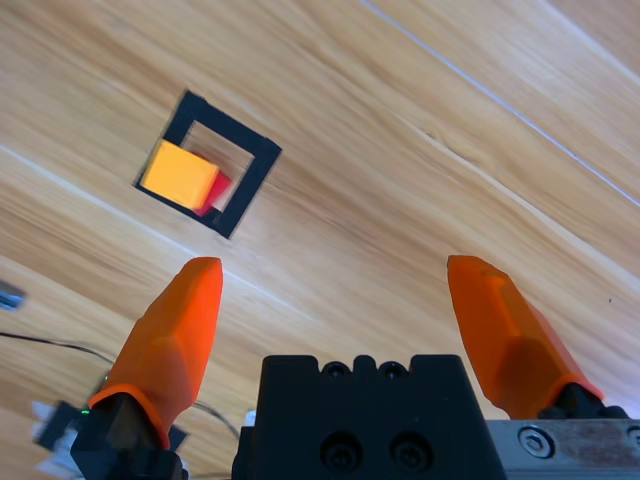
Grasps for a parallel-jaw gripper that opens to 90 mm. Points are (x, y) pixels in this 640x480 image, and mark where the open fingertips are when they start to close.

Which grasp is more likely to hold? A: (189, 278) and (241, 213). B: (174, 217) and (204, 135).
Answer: B

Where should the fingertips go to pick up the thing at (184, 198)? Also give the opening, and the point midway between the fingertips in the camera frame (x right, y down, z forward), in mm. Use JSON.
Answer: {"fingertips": [[151, 150], [222, 200]], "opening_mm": 69, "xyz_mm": [-109, -59, 322]}

